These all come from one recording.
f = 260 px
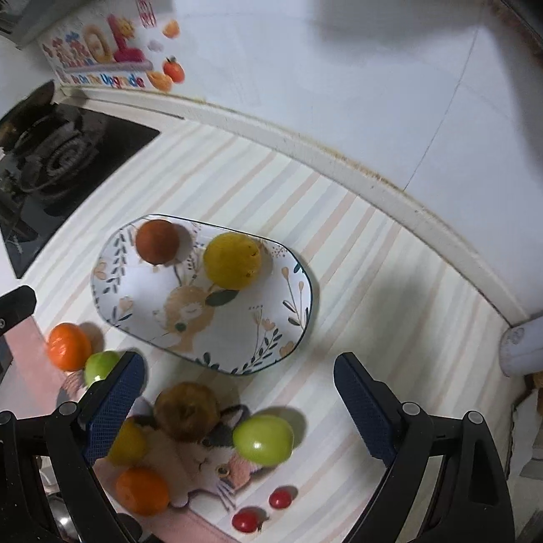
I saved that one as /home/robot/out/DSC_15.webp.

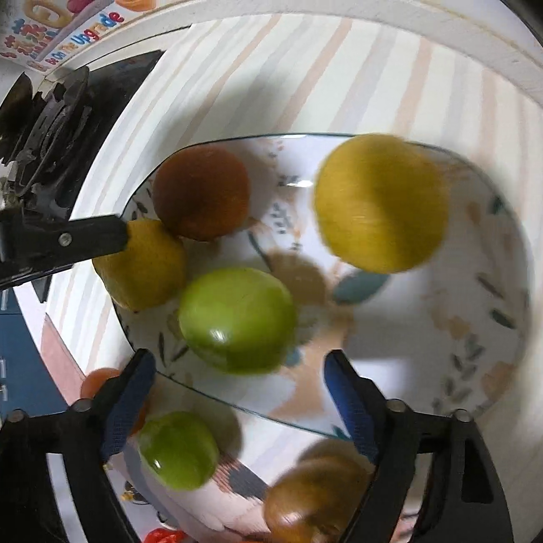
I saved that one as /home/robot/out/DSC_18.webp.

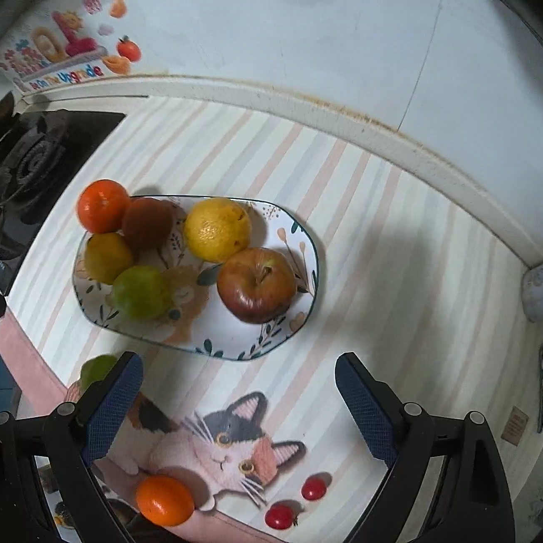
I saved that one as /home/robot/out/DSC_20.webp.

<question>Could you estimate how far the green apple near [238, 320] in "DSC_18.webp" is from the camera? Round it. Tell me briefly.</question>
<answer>4 in, roughly.</answer>
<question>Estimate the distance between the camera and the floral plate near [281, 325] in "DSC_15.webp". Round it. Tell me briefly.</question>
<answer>It's about 11 in away.</answer>
